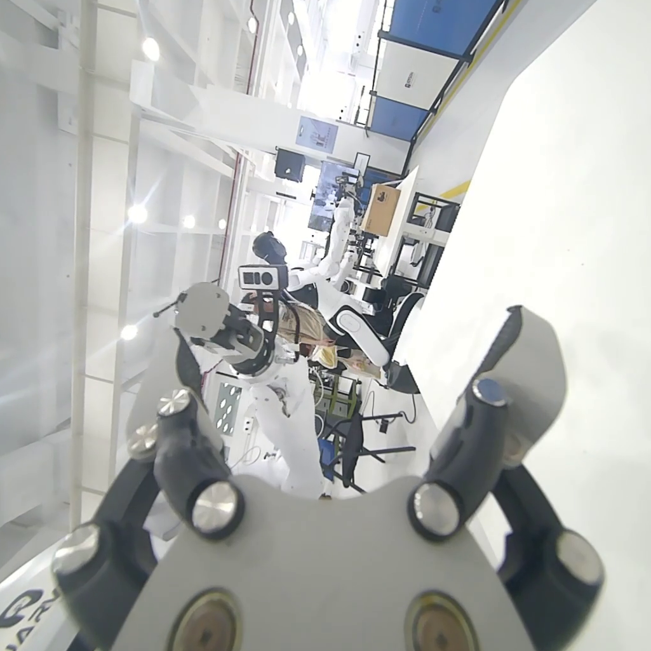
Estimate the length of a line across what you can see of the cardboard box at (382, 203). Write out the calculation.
Real size ≈ 30.3 cm
Opposite edges: (374, 234), (387, 186)
Size in the image = √((387 - 374)² + (234 - 186)²) = 50 px
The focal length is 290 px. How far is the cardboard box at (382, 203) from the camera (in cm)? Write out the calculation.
Distance = focal length × real size / size in the image = 290 × 30.3 / 50 = 175.7 cm
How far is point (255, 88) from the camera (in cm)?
436.4
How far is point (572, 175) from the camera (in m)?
0.29
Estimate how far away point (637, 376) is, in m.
0.19
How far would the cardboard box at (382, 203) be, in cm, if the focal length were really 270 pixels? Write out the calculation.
Distance = focal length × real size / size in the image = 270 × 30.3 / 50 = 163.6 cm
